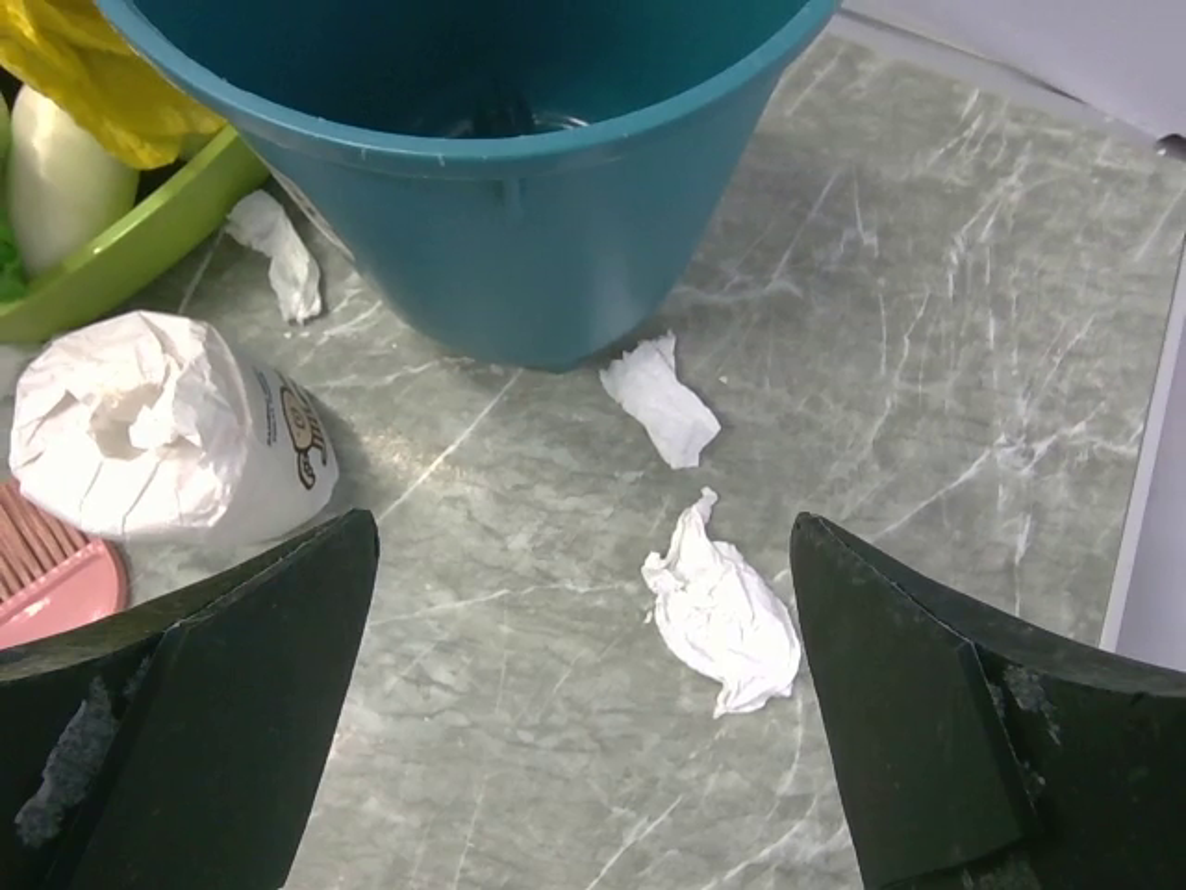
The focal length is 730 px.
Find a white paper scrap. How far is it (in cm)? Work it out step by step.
Location: (723, 622)
Opposite edges: (671, 538), (770, 697)
Span in pixels = √((770 − 671)² + (697 − 538)²) = 187 px
Actual span ≈ 10.2 cm
Depth = focal length × actual span / span in pixels = 730 × 10.2 / 187 = 39.8 cm
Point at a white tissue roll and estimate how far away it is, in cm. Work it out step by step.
Location: (154, 434)
Opposite edges: (170, 538), (182, 317)
Span in pixels = √((182 − 170)² + (538 − 317)²) = 221 px
Actual span ≈ 10.0 cm
Depth = focal length × actual span / span in pixels = 730 × 10.0 / 221 = 33.0 cm
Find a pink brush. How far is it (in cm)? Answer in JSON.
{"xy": [63, 579], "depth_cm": 41.3}
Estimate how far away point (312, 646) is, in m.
0.117
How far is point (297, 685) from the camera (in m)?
0.112
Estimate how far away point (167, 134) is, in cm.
37.1
